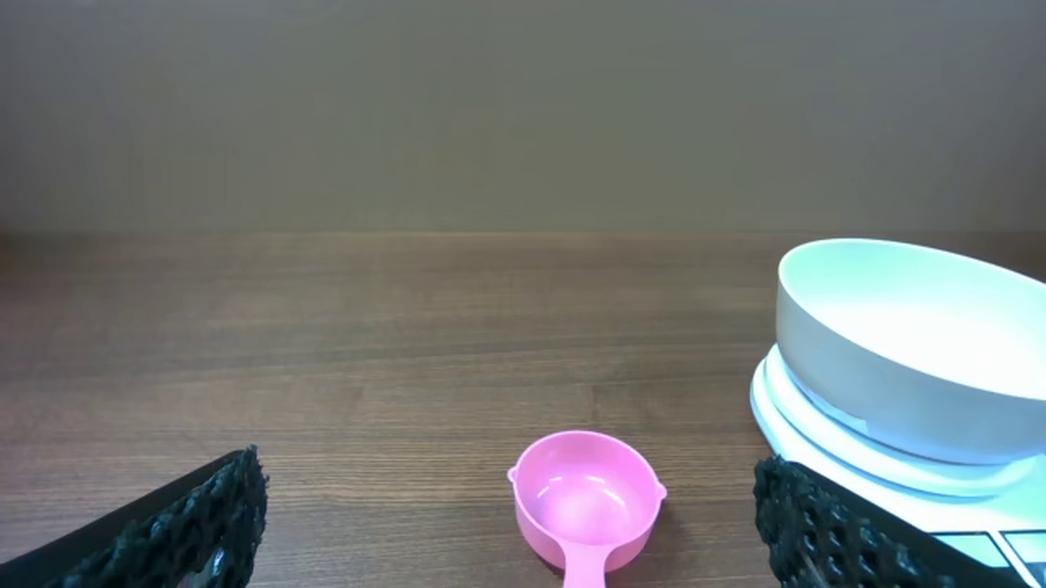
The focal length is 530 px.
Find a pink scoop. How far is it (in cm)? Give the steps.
Location: (585, 507)
Edges: (537, 441), (633, 558)
Apparent size = √((633 − 537)² + (558 − 441)²) = 151 px
True size ≈ 7.4 cm
Depth = focal length × true size / apparent size = 530 × 7.4 / 151 = 26.0 cm
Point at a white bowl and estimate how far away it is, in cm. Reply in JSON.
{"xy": [907, 342], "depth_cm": 35.9}
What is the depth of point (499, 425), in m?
0.34
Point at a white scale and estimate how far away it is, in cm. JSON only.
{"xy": [881, 458], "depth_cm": 27.7}
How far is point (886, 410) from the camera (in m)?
0.26
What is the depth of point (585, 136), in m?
0.57
